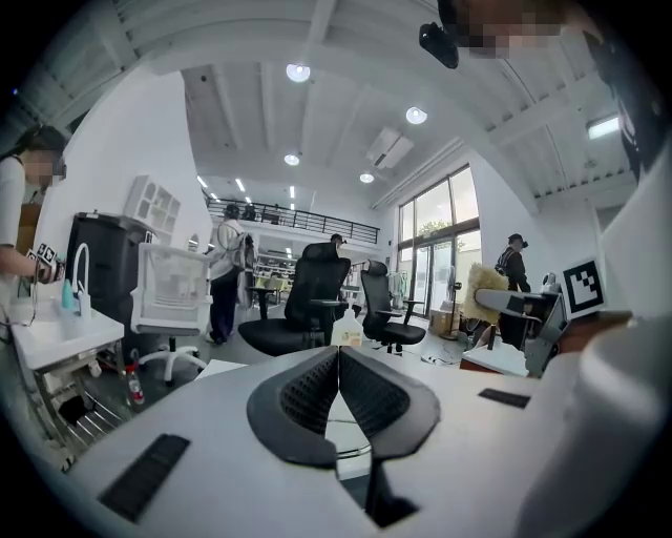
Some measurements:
Of the spot at [444, 238] and the spot at [434, 359], which lies nearer to the camera?
=> The spot at [434, 359]
From where this photo was taken, how far away is the spot at [305, 327]? Roughly is fine.
=> 1.1 meters
How far is the spot at [272, 176] from me, looking through this camera? Roughly is fine.
=> 5.2 meters
What is the depth value of the spot at [237, 349]? Roughly is fine.
=> 1.5 meters
How far off is the spot at [255, 172] from whoever took this picture? Roughly is fine.
=> 5.0 meters
Depth estimate for the spot at [317, 262], please. Roughly is fine.
=> 1.3 meters
How much distance lies between the spot at [237, 349] and the spot at [255, 172], point to point? Roughly is fine.
=> 6.0 meters
How far would I have to move to get from the spot at [317, 262] to the spot at [444, 238] in a straight line? Roughly is fine.
=> 4.1 meters
